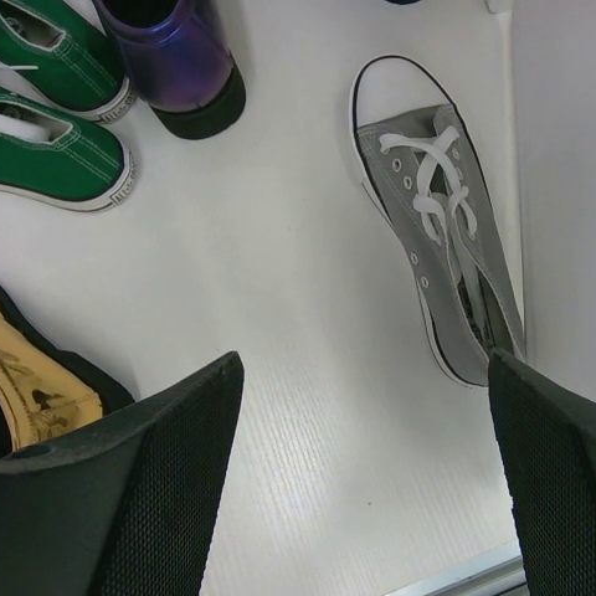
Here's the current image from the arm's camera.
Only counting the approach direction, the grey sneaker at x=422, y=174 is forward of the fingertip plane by 17.3 cm.
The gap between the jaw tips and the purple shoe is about 26.3 cm.
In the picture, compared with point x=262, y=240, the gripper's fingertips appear lower.
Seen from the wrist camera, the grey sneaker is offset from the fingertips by 3.7 cm to the right.
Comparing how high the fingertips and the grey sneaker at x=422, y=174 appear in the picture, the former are lower.
